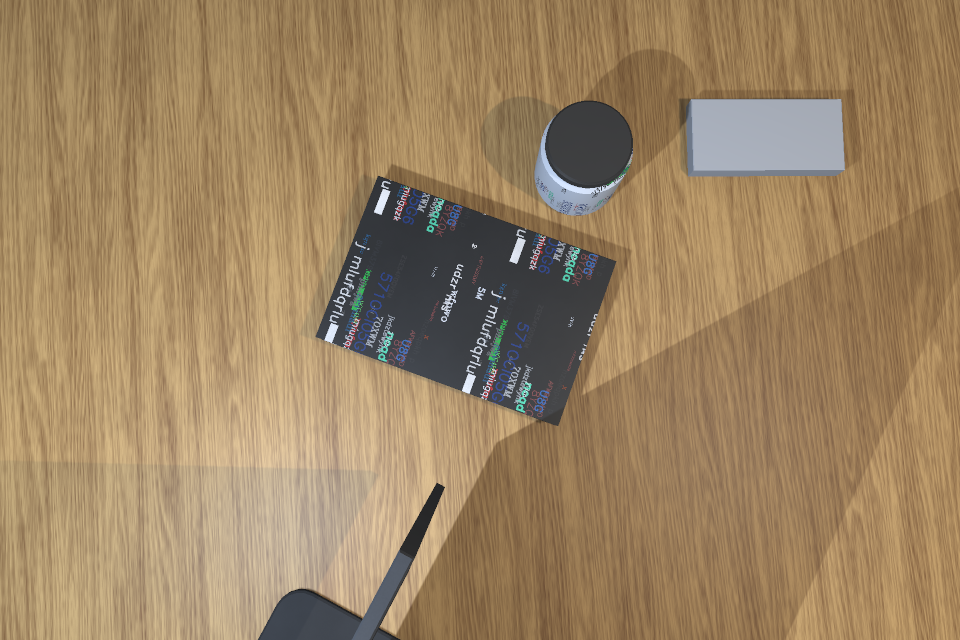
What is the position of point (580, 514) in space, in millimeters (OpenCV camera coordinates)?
(98, 190, 807)

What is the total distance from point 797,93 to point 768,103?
0.160ft

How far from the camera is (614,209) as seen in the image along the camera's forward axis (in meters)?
0.839

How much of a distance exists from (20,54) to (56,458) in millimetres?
417

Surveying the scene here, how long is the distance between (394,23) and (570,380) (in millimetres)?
411

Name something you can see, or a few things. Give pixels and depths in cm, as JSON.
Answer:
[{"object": "book", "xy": [467, 300], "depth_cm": 79.8}, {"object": "box", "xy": [765, 137], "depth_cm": 82.3}]

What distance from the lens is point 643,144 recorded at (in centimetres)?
84.6

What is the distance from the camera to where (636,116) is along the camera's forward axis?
2.786 feet

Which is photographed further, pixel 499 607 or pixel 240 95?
pixel 240 95

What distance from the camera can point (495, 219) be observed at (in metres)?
0.806

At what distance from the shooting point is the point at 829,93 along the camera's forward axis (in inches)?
33.54

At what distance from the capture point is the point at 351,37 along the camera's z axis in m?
0.858

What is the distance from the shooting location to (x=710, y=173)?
32.73 inches

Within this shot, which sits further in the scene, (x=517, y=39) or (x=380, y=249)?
(x=517, y=39)

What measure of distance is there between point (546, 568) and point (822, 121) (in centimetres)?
51.9

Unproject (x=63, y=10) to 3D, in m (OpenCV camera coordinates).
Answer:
(-0.433, -0.322, 0.860)

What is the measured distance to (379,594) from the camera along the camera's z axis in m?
0.371
